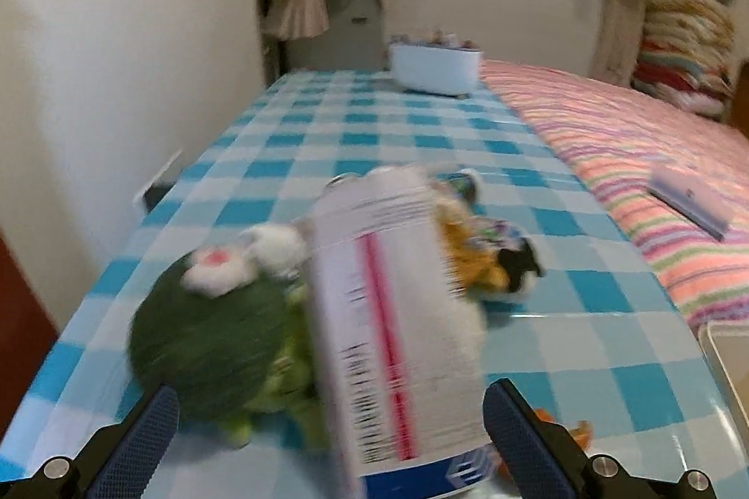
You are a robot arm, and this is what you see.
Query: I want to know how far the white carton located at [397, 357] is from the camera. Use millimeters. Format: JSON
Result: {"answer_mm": 165}
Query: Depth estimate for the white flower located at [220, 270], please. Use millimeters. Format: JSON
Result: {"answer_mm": 164}
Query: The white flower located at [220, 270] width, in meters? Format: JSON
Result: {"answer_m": 0.032}
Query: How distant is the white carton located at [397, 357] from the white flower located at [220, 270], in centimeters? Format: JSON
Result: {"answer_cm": 8.6}
